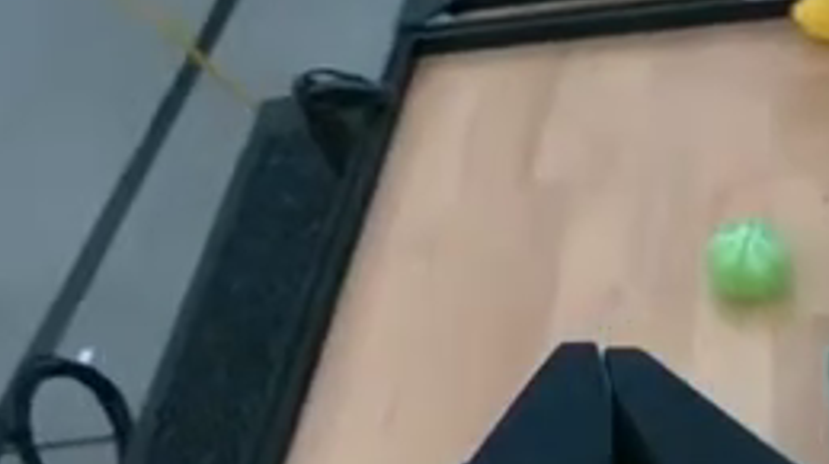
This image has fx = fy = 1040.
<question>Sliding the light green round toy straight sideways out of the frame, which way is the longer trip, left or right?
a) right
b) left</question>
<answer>b</answer>
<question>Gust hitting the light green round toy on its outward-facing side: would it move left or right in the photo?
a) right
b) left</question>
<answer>b</answer>
